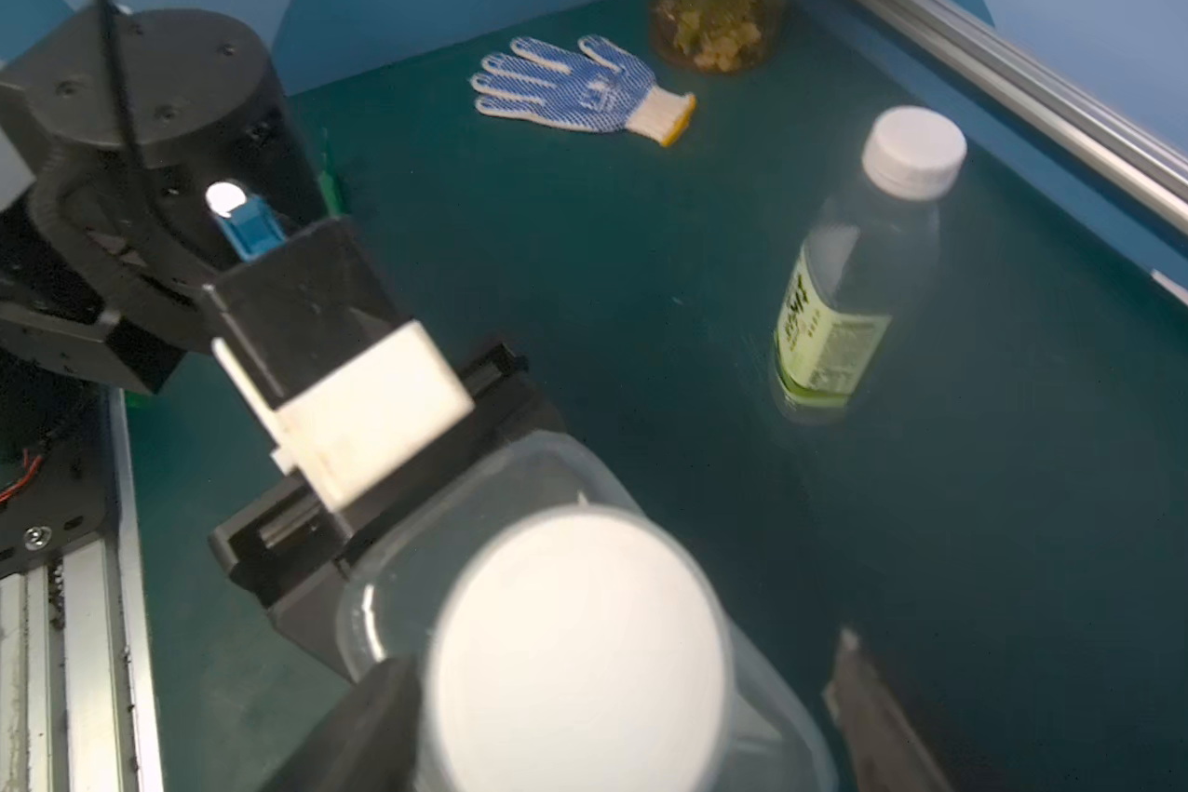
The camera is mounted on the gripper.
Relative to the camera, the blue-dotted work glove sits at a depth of 633 mm.
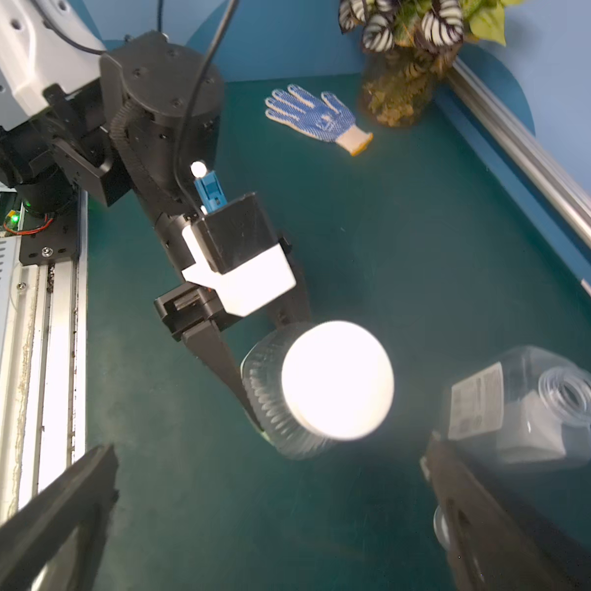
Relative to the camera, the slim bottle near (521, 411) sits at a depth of 275 mm.
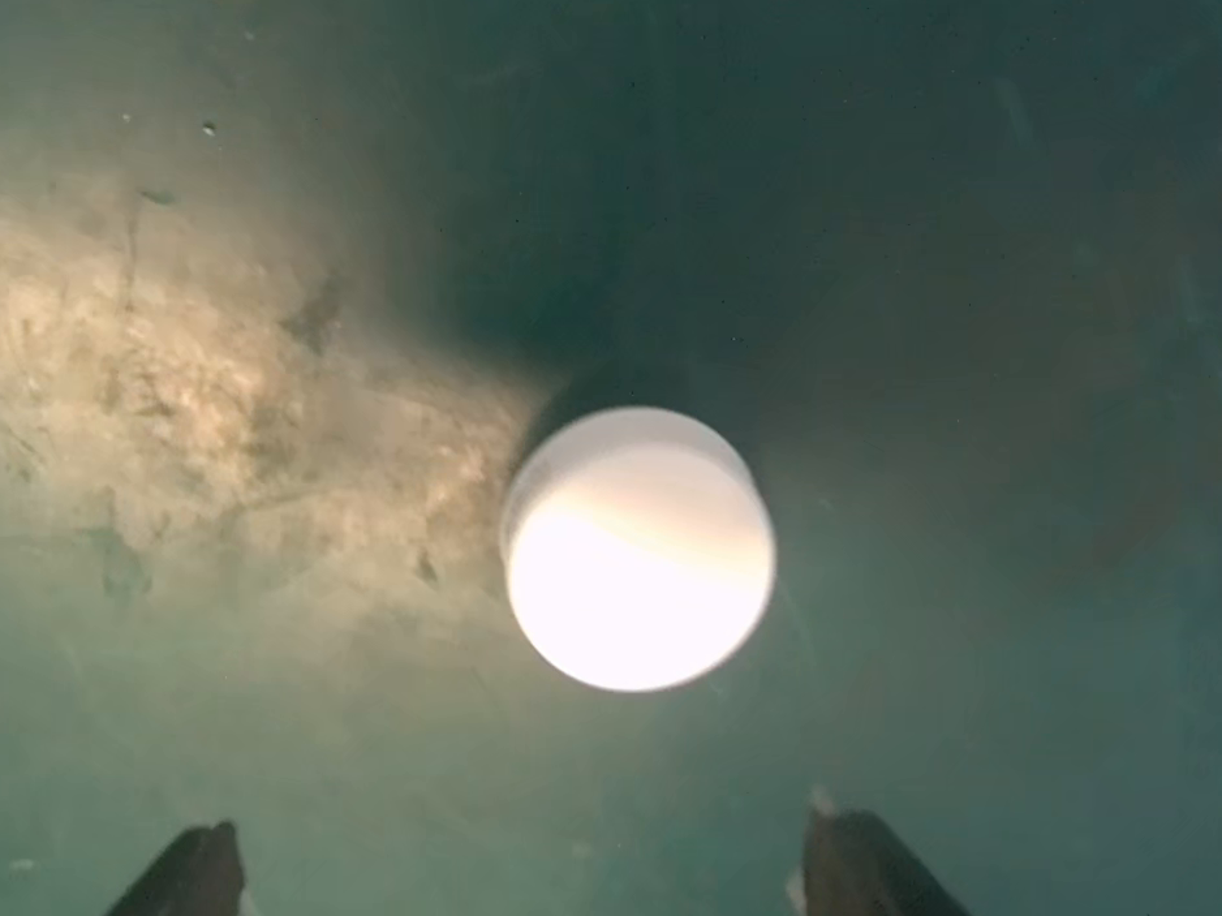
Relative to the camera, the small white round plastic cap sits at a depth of 127 mm.
